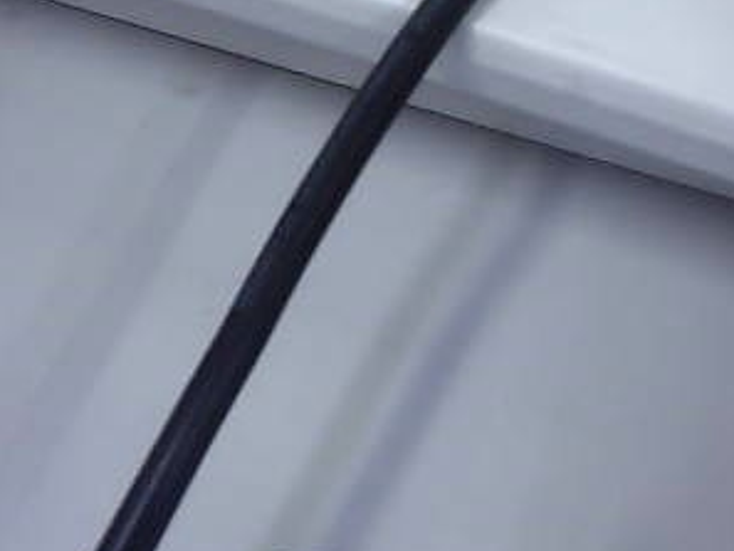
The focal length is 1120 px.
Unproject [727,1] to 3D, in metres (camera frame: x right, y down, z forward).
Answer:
(0.054, -0.041, 0.163)

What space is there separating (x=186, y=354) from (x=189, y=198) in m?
0.029

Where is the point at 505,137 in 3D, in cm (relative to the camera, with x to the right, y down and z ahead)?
(2.5, -2.5, 20.0)

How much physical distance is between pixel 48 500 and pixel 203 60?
3.22 inches

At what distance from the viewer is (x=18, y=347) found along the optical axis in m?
0.191

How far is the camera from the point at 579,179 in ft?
0.643

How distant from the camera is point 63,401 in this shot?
187mm

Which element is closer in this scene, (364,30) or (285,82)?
(364,30)

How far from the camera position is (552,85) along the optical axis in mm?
163

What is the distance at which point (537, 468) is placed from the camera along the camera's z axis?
0.178m

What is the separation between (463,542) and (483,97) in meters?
0.067

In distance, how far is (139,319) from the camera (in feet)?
0.627

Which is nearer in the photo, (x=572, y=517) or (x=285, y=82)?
(x=572, y=517)

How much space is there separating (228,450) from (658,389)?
69 mm

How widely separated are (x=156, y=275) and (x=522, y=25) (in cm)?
7.6

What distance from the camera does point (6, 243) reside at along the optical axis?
7.79 inches

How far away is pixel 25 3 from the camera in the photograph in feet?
0.709

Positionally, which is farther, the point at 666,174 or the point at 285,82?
the point at 285,82

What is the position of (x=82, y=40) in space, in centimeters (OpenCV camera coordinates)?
(-5.4, -4.5, 21.3)

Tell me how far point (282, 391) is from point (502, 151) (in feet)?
0.189

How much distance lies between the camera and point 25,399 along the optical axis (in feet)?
0.615
